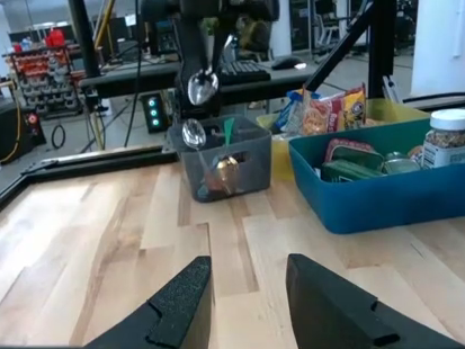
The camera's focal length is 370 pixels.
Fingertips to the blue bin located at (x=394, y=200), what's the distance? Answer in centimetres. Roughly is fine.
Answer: 34 cm
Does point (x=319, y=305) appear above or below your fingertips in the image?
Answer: below
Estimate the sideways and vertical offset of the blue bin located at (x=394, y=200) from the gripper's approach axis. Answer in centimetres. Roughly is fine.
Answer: 18 cm right, then 7 cm down
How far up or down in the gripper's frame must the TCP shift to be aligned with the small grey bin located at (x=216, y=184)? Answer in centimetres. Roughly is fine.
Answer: 10 cm down
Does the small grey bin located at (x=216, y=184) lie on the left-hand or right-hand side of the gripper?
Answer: left
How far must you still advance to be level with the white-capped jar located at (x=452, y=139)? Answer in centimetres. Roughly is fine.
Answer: 30 cm
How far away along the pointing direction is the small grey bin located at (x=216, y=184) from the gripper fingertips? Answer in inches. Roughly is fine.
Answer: 16 in
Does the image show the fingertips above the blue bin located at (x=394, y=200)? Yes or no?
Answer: no
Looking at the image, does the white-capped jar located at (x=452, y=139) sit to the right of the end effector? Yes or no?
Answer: yes
